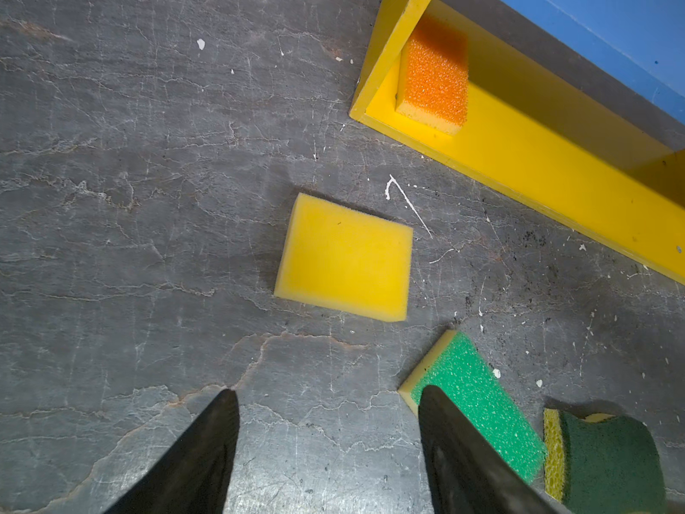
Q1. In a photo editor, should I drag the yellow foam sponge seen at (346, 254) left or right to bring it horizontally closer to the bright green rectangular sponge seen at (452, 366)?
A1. right

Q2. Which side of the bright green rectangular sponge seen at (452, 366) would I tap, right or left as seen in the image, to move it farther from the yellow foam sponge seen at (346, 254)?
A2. left

